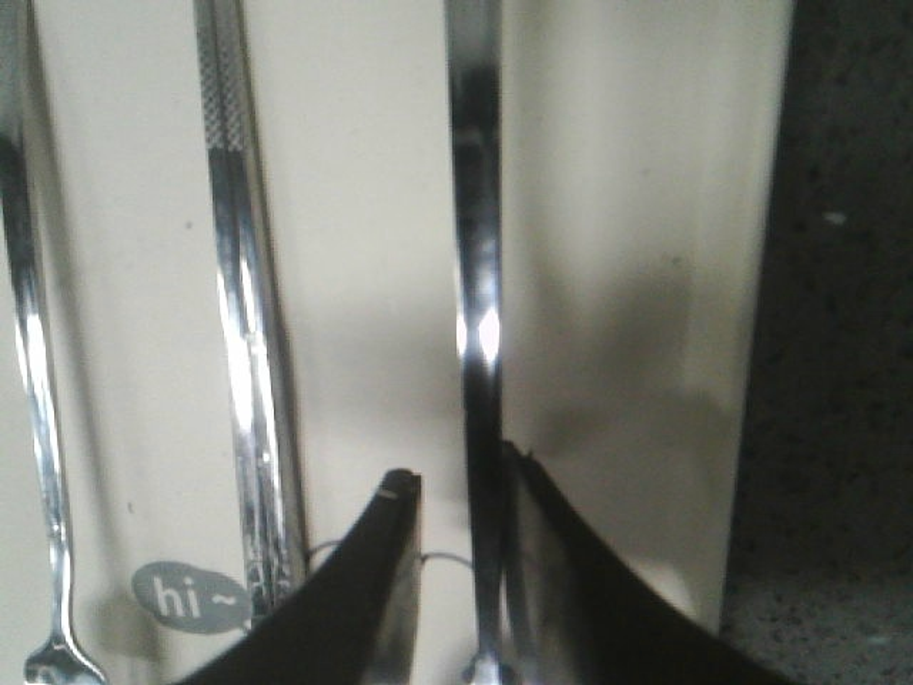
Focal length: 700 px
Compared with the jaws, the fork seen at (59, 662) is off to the left.
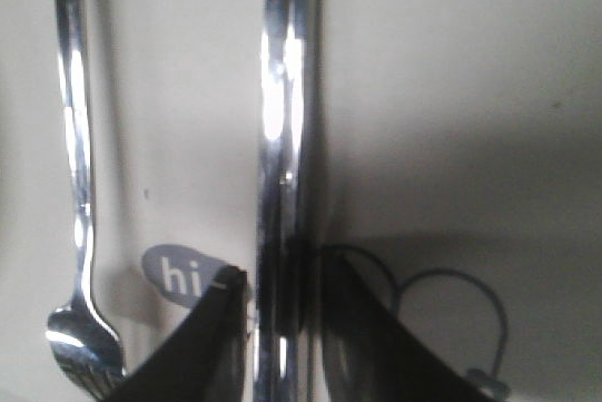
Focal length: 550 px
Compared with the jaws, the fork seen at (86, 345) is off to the left.
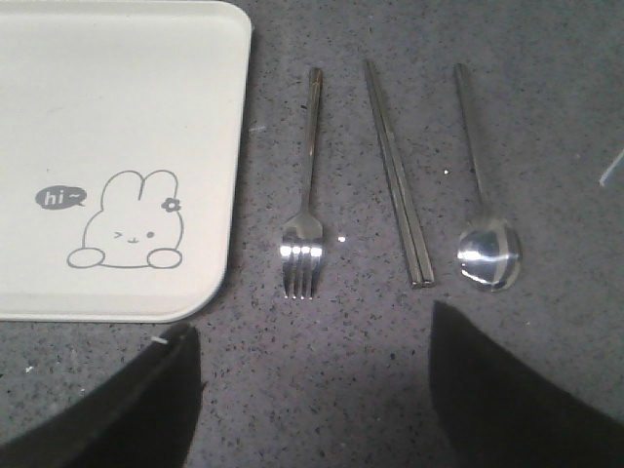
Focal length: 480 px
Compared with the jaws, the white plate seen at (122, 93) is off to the left.
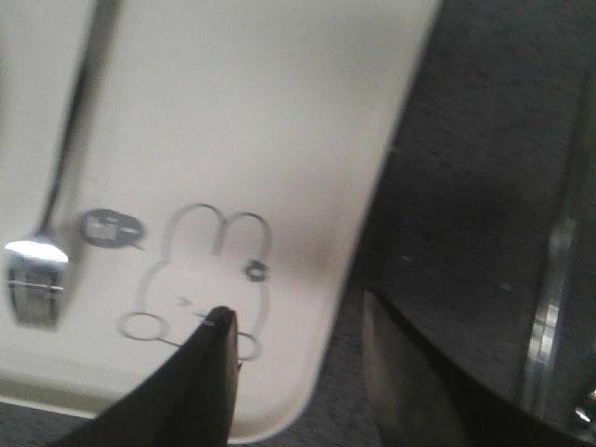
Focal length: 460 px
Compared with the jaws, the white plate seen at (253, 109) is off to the left.
